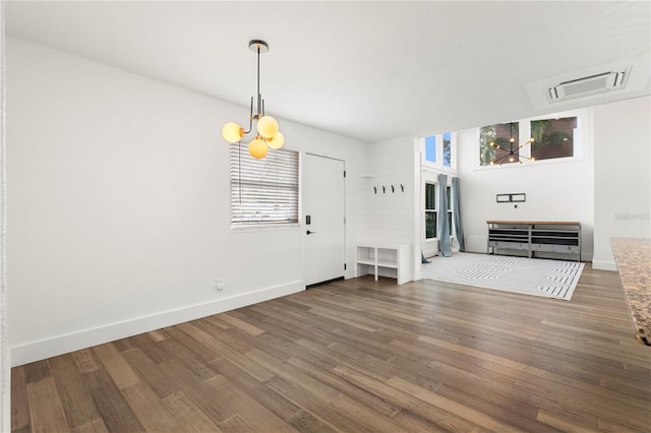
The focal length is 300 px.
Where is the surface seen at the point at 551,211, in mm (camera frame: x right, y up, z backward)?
(5680, 115, -7625)

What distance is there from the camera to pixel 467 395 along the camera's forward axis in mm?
2000

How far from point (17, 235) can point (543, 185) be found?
967 centimetres

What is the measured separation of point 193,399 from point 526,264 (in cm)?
699

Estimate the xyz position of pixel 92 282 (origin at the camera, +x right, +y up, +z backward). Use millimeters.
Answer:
(-2152, -605, -2801)

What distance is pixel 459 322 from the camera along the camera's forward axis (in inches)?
130

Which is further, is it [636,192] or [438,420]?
[636,192]

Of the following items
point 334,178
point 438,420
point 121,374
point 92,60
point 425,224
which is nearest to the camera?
point 438,420

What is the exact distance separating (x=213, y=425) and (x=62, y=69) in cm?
314

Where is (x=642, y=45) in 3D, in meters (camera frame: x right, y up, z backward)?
(2.62, 1.42, -2.51)

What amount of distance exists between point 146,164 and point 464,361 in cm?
348

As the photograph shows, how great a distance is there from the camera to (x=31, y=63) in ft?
8.30

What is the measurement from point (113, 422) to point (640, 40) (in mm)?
4661

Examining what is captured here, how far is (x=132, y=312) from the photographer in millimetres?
3039

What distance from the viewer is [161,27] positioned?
2.30 metres

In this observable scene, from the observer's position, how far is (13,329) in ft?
8.01

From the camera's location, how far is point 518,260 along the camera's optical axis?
718cm

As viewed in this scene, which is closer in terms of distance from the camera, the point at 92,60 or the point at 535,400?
the point at 535,400

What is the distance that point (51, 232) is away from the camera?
2.60 m

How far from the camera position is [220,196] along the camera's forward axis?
3709 mm

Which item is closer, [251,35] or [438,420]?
[438,420]

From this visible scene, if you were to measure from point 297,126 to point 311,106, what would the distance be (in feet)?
2.54

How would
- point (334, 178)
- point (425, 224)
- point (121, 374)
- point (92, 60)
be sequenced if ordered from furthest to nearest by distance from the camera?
point (425, 224) > point (334, 178) > point (92, 60) > point (121, 374)
